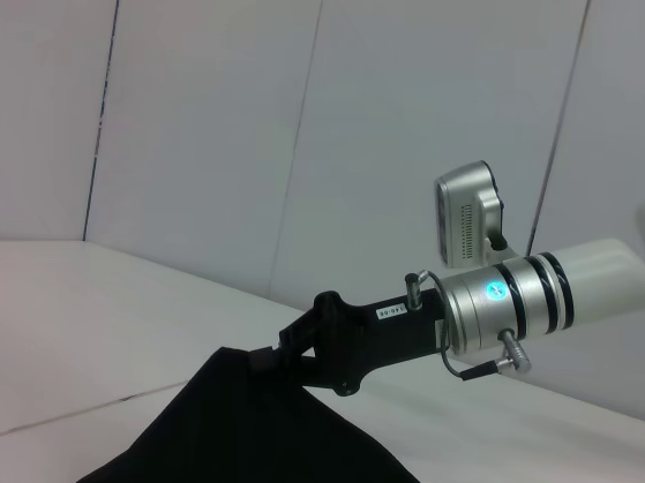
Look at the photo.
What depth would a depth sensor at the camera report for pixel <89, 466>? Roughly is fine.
~19 inches
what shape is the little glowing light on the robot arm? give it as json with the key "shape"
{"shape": "round"}
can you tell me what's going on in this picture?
a silver, white and black robot arm is holding up a piece of dark cloth in front of plain white panels.
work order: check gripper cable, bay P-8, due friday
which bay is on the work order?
bay P-8
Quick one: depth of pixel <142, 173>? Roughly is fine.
~47 inches
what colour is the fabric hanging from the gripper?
the fabric is black.
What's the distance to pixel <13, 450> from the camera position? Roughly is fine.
~19 inches
